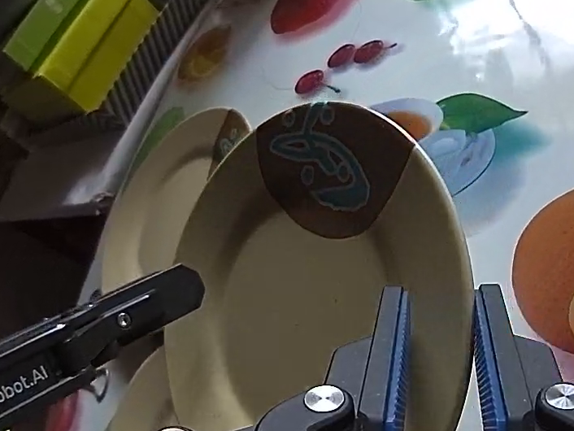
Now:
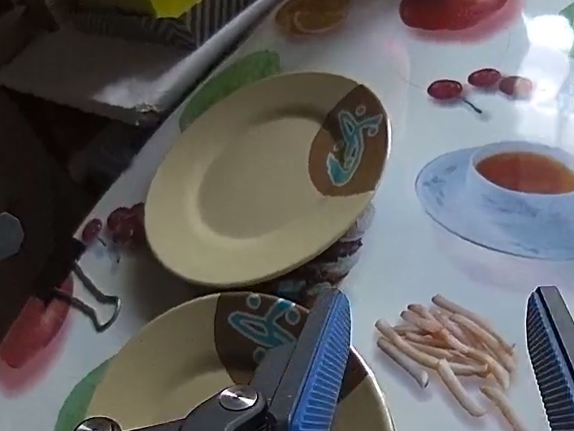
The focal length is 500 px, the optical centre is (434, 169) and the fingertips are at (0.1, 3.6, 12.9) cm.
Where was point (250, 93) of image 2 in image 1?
[156, 154]
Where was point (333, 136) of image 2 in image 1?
[220, 165]
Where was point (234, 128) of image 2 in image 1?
[150, 191]
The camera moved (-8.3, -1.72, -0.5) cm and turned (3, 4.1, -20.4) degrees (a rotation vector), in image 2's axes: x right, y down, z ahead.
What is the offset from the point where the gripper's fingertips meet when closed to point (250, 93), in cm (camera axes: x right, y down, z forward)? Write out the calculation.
In image 1: (156, 154)
Lens distortion: too large to triangulate
Depth by eye ~ 30.4 cm
Right of the camera ~ -11.9 cm
Down from the camera ~ -4.9 cm
Offset = (right, down, depth) - fingertips = (-11.9, -4.9, 30.4) - (0.1, 3.6, 12.9) = (-12.0, -8.5, 17.5) cm
Would closing now pinch that exact spot? no
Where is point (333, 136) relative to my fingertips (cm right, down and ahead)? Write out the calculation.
In image 1: (220, 165)
Lens distortion: too large to triangulate
Depth by eye ~ 27.3 cm
Right of the camera = (x - centre x) * depth / focal length = (333 - 434) * 27.3 / 500 = -5.5 cm
Down from the camera = (y - centre y) * depth / focal length = (136 - 169) * 27.3 / 500 = -1.8 cm
Offset = (right, down, depth) - fingertips = (-5.5, -1.8, 27.3) - (0.1, 3.6, 12.9) = (-5.6, -5.4, 14.4) cm
Would closing now pinch that exact spot? no
